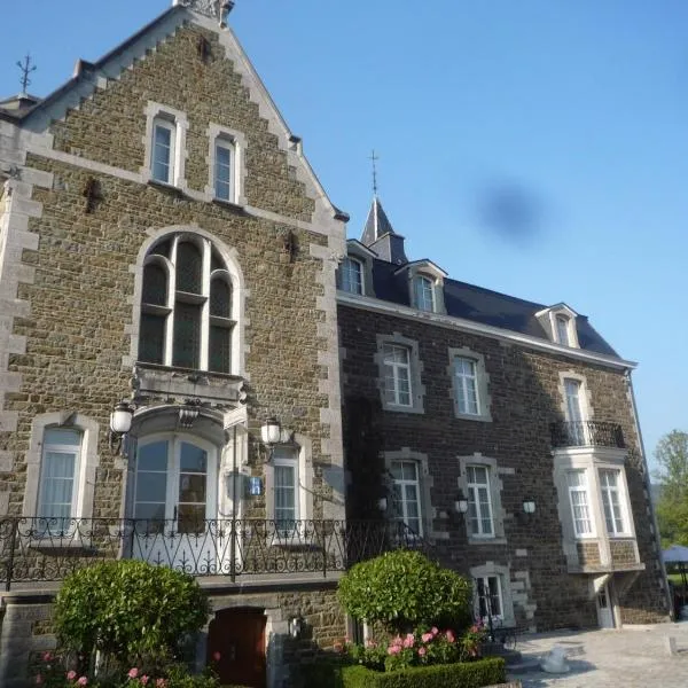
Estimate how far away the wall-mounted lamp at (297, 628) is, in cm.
1046.9
